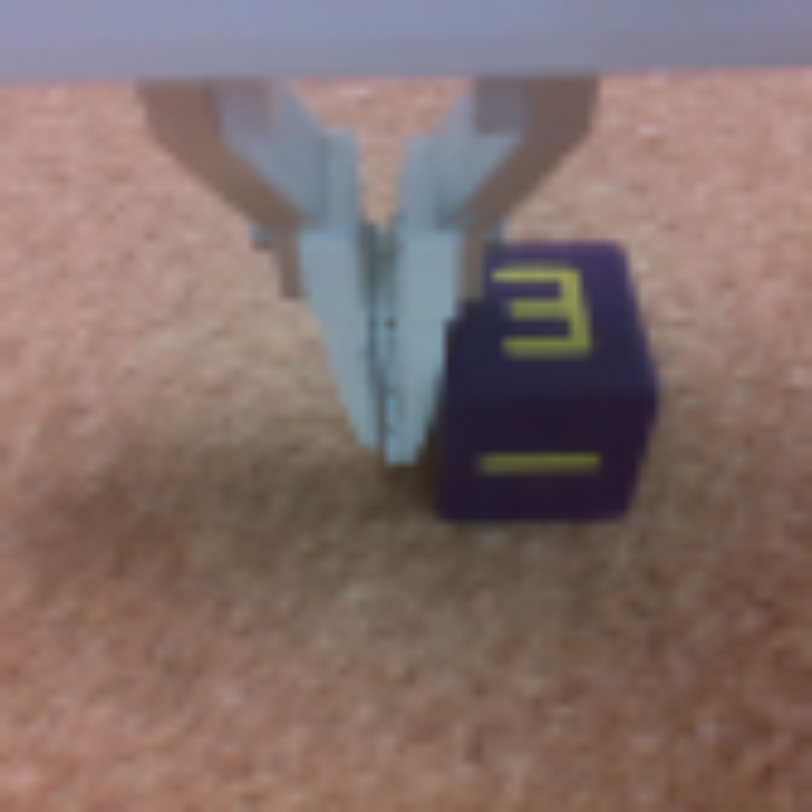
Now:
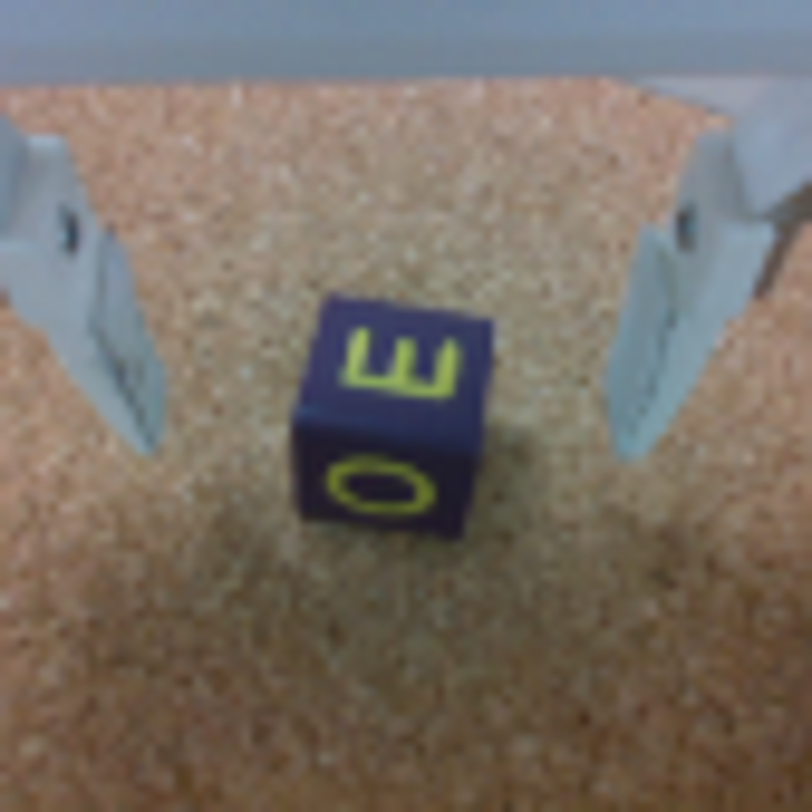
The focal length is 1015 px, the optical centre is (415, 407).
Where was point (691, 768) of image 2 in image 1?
out of view
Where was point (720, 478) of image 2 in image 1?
out of view
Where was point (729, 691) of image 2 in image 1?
out of view
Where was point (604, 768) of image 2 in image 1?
out of view
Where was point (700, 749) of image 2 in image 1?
out of view
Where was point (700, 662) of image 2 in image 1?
out of view
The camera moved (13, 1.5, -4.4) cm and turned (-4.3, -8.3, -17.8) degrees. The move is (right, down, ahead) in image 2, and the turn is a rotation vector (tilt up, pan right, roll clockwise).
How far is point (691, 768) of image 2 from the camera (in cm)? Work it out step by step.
In image 1: out of view, so can't triangulate
Estimated depth ≈ 18.9 cm
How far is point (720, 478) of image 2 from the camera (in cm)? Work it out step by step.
In image 1: out of view, so can't triangulate
Estimated depth ≈ 22.9 cm
